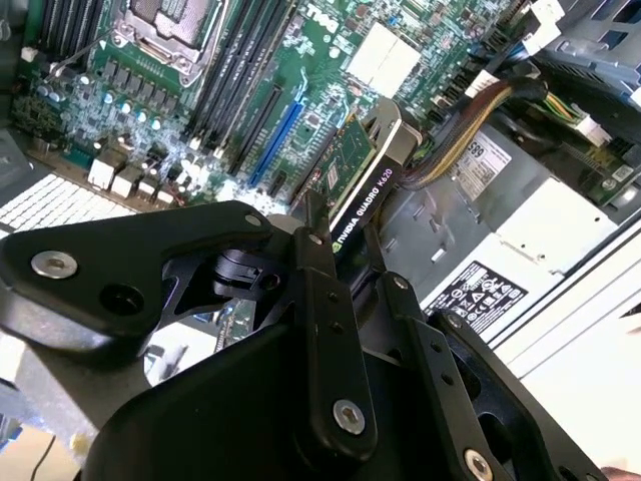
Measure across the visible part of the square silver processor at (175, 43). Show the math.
Real size ≈ 8.1 cm
Opposite edges: (114, 43), (216, 43)
Size in the image = 216 - 114 = 102 px
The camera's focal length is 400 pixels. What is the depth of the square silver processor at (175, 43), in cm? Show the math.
Distance = focal length × real size / size in the image = 400 × 8.1 / 102 = 31.8 cm
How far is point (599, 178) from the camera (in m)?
0.259
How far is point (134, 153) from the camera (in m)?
0.356
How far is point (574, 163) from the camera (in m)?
0.275
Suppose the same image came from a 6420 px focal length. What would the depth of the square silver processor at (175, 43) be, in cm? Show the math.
Distance = focal length × real size / size in the image = 6420 × 8.1 / 102 = 509.8 cm
